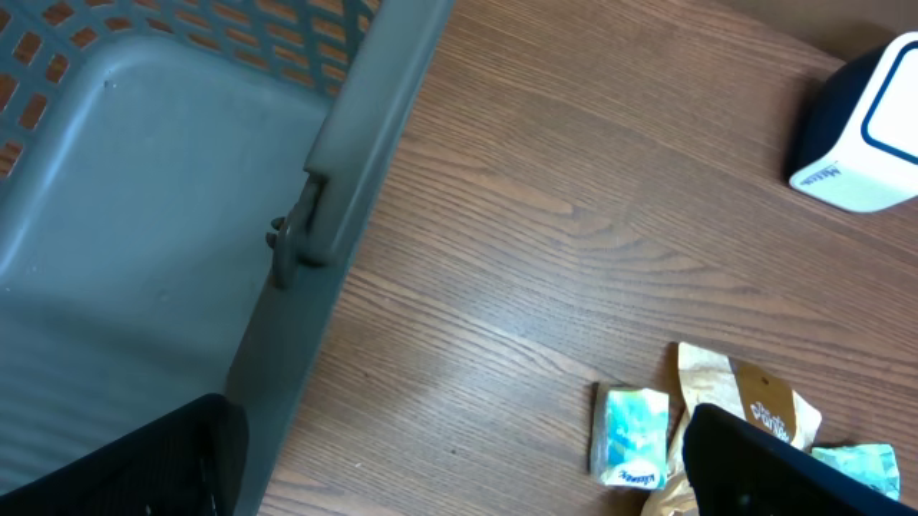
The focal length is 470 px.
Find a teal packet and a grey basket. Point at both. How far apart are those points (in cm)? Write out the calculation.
Teal packet: at (633, 409), depth ≈ 35.5 cm
Grey basket: at (177, 99), depth ≈ 34.8 cm
Offset in the image plane ≈ 41.8 cm
Depth offset = 35.5 - 34.8 = 0.7 cm
Straight-line distance = √(offset in the image plane² + depth offset²) = √(41.8² + 0.7²) = 41.8 cm
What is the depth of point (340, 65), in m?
0.308
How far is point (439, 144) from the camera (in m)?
0.399
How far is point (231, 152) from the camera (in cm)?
34.9
